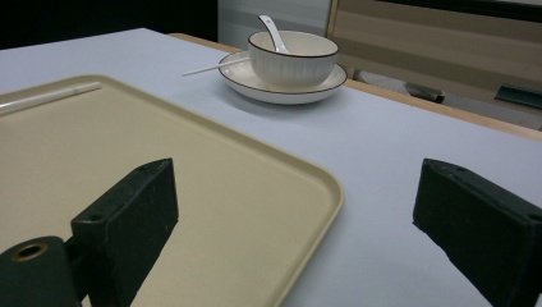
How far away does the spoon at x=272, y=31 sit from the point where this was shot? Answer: Its depth is about 38.3 cm.
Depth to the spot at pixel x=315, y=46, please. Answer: Looks like 38.2 cm.
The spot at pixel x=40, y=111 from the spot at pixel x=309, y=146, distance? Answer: About 29.9 cm apart.
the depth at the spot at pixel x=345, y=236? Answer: The depth is 19.9 cm.
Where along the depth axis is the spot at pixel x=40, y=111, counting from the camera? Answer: The depth is 30.5 cm.
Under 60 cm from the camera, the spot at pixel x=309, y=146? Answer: yes
